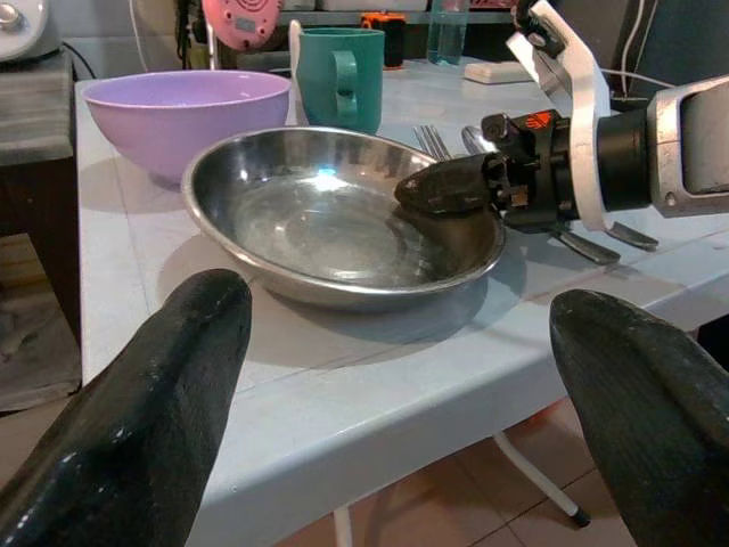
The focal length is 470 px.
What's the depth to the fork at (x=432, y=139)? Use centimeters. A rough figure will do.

39cm.

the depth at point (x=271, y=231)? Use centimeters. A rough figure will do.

26cm.

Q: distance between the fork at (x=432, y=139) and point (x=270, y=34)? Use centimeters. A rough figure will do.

47cm.

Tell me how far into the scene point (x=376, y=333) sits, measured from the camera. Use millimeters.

199mm.

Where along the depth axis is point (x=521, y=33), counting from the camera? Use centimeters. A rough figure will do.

24cm.

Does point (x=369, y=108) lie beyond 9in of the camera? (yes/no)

Yes.

